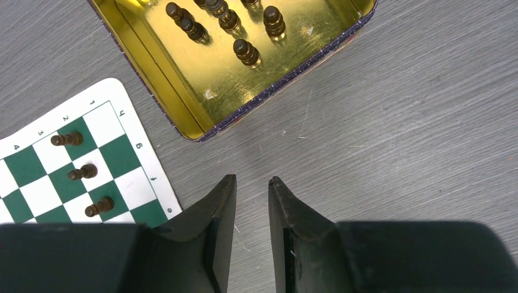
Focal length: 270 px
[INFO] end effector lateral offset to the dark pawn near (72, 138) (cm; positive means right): -18
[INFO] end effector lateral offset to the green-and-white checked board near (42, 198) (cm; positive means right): -24
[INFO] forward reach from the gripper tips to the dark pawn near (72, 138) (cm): 10
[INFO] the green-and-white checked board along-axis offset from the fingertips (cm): 7
